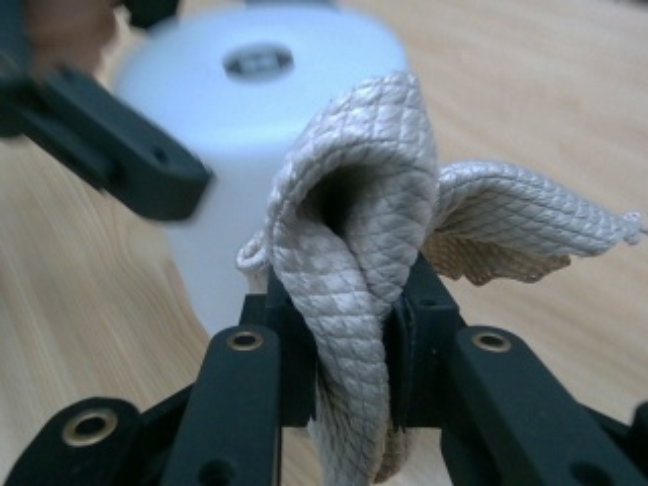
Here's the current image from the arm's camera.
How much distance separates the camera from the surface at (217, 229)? 3.9 inches
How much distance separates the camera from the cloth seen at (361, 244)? 3.1 inches
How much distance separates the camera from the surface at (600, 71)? 13.3 inches
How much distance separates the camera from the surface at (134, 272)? 8.8 inches
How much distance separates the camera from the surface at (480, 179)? 3.6 inches
